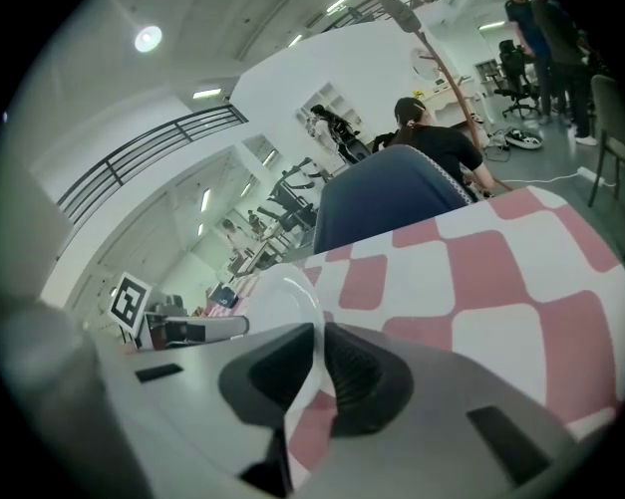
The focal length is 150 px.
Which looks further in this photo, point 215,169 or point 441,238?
point 215,169

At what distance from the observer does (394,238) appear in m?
0.203

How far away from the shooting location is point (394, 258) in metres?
0.180

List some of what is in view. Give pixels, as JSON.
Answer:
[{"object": "plate", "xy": [278, 294]}]

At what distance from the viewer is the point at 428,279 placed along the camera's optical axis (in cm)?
12.8

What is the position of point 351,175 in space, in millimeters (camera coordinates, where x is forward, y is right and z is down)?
(356, 99, -190)

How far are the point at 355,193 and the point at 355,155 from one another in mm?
2060

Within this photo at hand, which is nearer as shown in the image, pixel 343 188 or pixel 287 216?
pixel 343 188

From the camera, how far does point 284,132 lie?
2.858m

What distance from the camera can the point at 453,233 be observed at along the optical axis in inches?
5.30

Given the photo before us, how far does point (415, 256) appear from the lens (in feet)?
0.519

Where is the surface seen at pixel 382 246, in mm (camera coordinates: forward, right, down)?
(211, 104, -4)

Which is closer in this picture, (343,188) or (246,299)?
(343,188)

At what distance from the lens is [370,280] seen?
18.5cm

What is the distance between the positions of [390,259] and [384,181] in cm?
22.0

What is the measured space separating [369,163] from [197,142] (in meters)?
3.360

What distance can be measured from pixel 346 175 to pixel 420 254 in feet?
0.961

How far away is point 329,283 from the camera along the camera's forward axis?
9.46 inches
